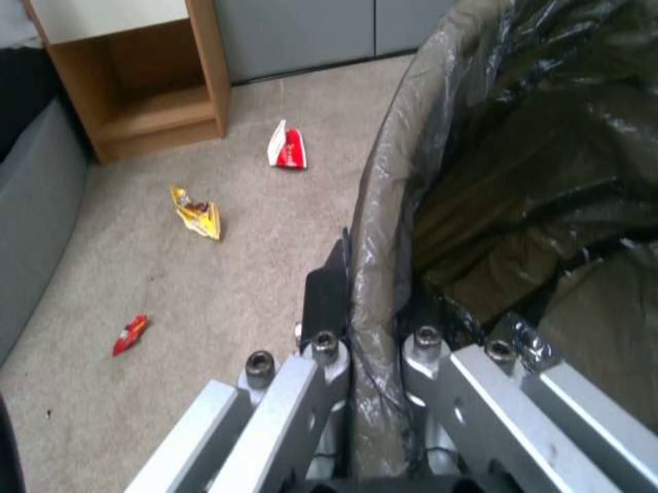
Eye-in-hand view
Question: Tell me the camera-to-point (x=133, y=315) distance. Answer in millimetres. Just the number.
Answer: 685

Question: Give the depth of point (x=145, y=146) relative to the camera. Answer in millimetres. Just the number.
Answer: 1050

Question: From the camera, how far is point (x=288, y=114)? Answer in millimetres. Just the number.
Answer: 1110

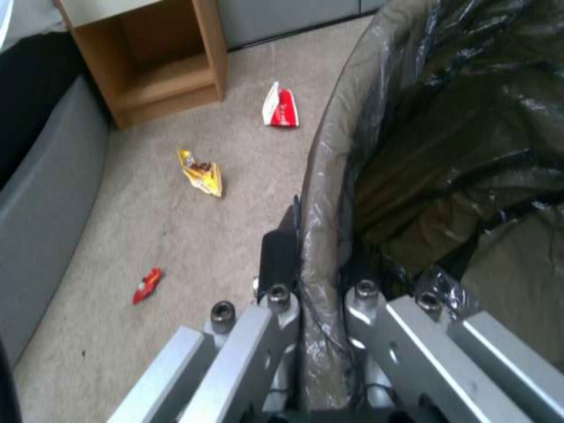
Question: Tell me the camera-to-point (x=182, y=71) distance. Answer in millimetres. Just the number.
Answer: 1042

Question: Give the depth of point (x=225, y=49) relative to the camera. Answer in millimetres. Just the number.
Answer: 1143

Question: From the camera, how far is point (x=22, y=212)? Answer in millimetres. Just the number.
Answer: 609

